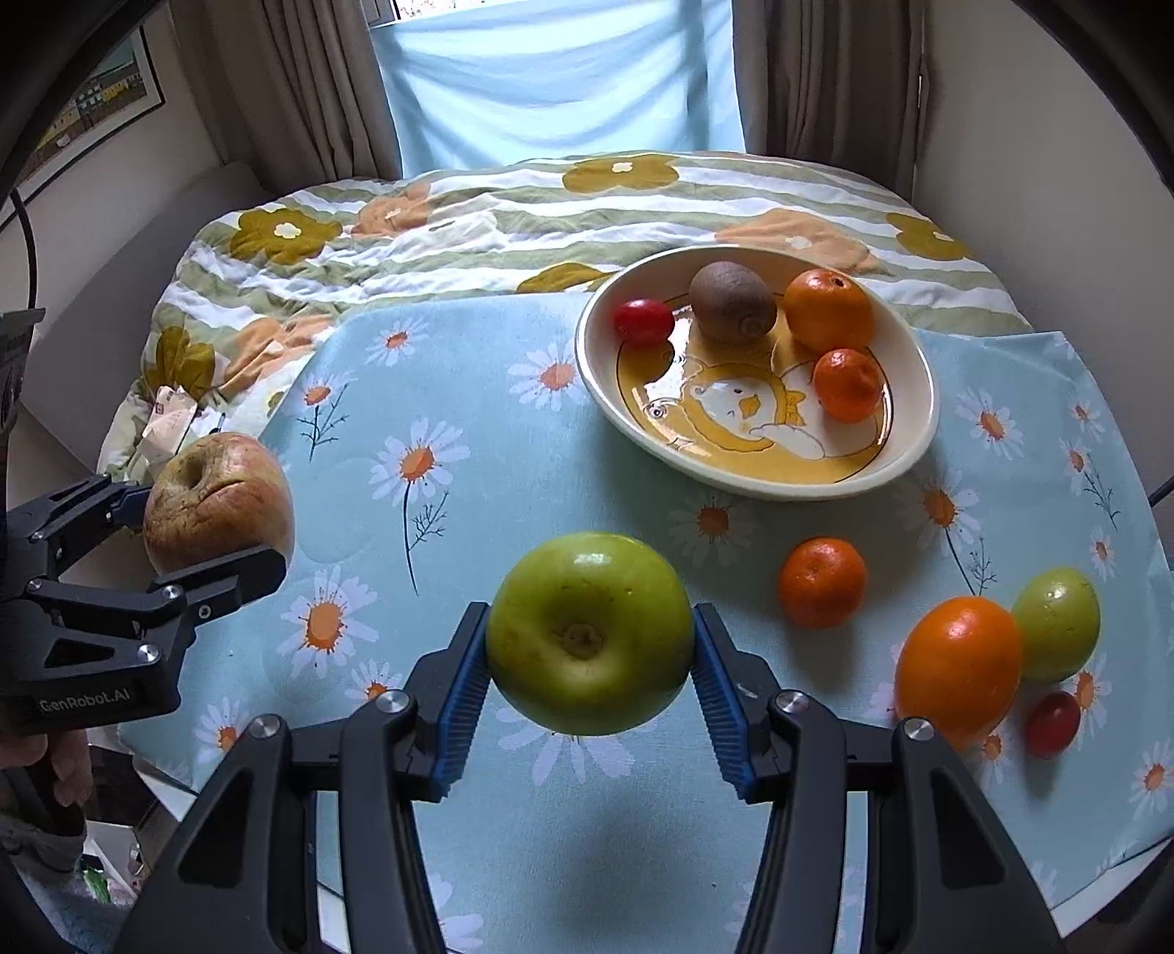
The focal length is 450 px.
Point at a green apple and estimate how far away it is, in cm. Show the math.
Location: (588, 630)
Opposite edges: (486, 633), (693, 633)
Size in pixels = 693 - 486 = 207 px
Physical size: about 4.7 cm
Distance = focal length * physical size / size in pixels = 450 * 4.7 / 207 = 10.2 cm
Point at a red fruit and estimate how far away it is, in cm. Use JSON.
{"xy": [646, 323], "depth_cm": 23.3}
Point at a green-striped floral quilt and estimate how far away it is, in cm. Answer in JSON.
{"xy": [266, 279], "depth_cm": 74.3}
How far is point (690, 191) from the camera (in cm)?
74.4
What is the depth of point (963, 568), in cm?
16.4
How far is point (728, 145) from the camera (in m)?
1.067
